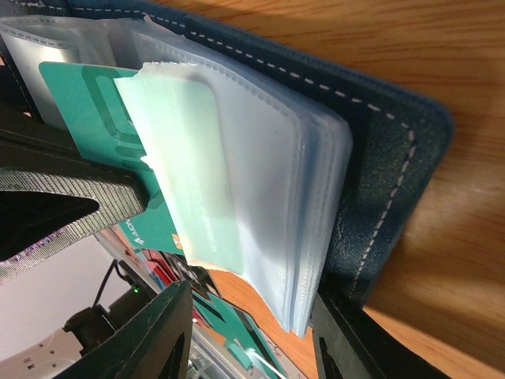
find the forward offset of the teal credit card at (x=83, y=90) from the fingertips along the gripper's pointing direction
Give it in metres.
0.016
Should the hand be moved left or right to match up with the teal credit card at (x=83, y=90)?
left
